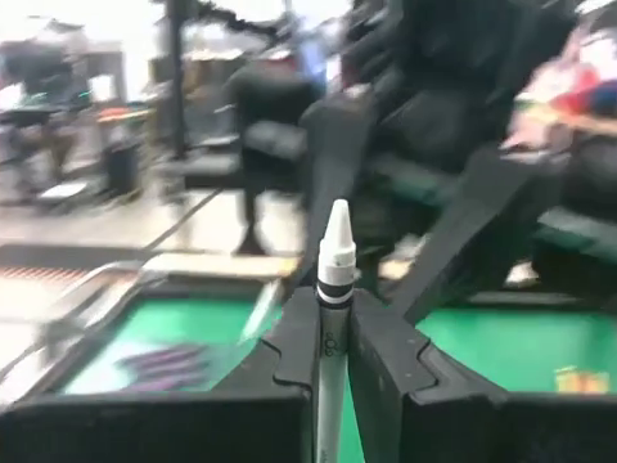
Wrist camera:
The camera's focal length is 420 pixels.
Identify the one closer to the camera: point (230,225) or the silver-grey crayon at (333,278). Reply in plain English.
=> Between point (230,225) and the silver-grey crayon at (333,278), the one more in the foreground is the silver-grey crayon at (333,278).
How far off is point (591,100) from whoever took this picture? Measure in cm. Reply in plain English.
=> From the lens, point (591,100) is about 214.0 cm away.
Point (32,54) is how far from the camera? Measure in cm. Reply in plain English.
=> Point (32,54) is at a depth of 379.7 cm.
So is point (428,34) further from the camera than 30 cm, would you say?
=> No.
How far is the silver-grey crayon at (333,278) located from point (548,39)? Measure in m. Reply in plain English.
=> Straight-line distance, the silver-grey crayon at (333,278) to point (548,39): 0.123 m.
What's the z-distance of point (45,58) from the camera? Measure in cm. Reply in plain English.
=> Point (45,58) has a depth from the camera of 383.5 cm.
